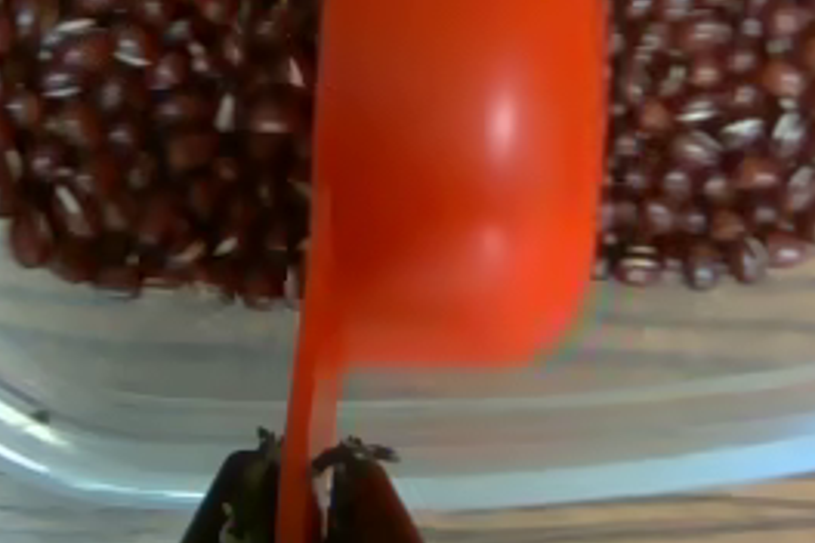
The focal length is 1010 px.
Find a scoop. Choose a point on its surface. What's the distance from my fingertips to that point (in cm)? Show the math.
Where the fingertips would meet: pixel (326, 508), depth ≈ 9.5 cm
Scoop: pixel (455, 177), depth ≈ 9.9 cm
Ahead = object depth - fingertip depth = 9.9 - 9.5 = 0.4 cm
Right of the fingertips ≈ 1.3 cm
Down from the fingertips ≈ -3.1 cm
Total distance = sqrt(ahead^2 + right^2 + down^2) = sqrt(0.4^2 + 1.3^2 + (-3.1)^2) = 3.4 cm
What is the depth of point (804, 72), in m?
0.15
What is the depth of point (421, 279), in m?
0.10
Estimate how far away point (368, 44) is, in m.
0.10
